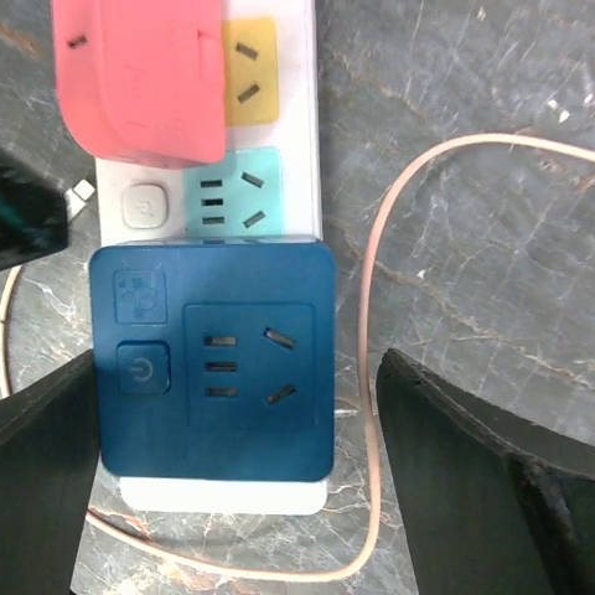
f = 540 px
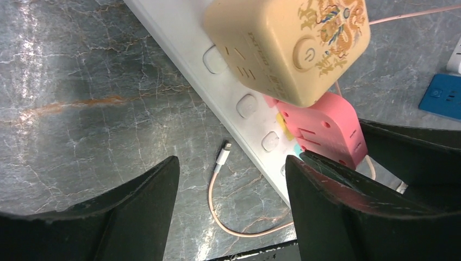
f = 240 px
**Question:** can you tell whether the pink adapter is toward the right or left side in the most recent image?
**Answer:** right

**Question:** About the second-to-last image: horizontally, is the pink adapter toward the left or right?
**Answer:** left

